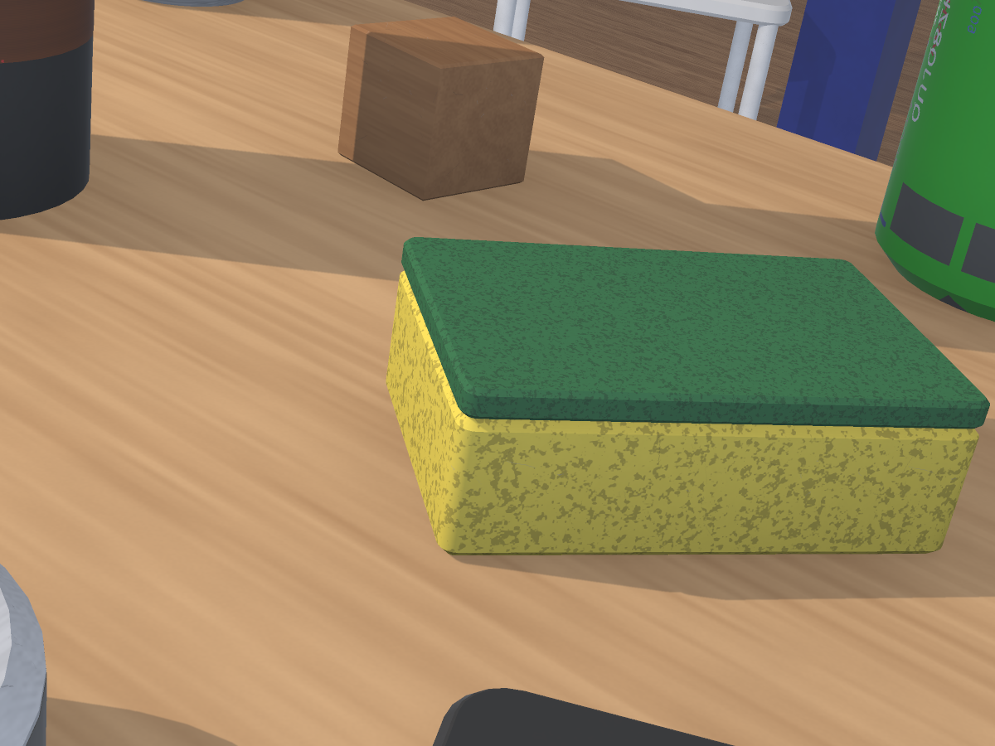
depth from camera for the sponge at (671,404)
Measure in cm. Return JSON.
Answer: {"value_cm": 26.5}
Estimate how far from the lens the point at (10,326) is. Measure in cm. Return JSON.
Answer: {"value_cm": 32.5}
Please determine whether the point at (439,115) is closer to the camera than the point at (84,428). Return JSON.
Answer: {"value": false}
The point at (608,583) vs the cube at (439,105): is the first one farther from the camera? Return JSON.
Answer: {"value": false}
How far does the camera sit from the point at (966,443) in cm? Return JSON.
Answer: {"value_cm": 28.5}
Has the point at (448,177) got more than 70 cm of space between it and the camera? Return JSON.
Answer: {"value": false}
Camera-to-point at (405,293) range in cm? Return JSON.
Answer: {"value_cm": 30.7}
